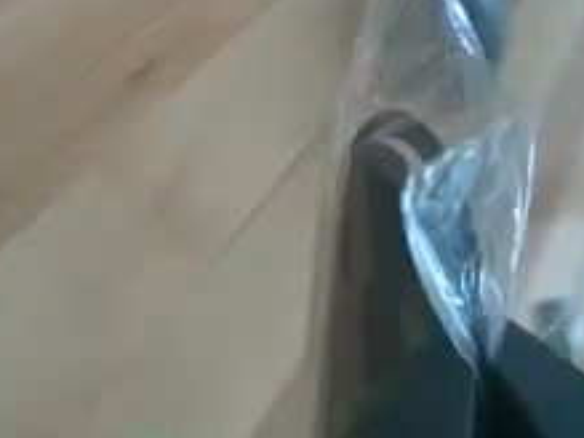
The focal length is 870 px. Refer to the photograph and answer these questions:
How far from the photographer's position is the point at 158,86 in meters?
0.253

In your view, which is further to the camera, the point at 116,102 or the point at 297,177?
the point at 297,177

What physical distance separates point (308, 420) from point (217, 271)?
2.17 inches

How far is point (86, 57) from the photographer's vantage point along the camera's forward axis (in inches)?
9.30

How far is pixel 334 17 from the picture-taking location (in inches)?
12.79

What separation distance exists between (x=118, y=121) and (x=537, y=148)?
0.255 m

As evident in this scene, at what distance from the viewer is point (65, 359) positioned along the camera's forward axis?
21.3 cm

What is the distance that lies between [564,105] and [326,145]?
0.218m

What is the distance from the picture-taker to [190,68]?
10.37 inches

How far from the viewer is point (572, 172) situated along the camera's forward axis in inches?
17.86

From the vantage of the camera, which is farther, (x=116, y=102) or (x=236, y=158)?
(x=236, y=158)

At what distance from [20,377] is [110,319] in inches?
1.09

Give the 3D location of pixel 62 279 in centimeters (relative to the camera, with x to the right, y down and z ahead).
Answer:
(-5.4, 1.4, 21.8)

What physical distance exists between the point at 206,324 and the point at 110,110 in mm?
64

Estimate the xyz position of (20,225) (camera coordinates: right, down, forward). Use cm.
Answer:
(-6.3, 0.1, 21.3)

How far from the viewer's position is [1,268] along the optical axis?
207 mm

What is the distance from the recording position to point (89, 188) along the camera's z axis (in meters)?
0.228

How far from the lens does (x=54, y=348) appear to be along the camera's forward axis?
8.34 inches

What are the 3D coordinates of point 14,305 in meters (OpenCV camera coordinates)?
(-0.062, 0.020, 0.207)

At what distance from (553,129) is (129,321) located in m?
0.293
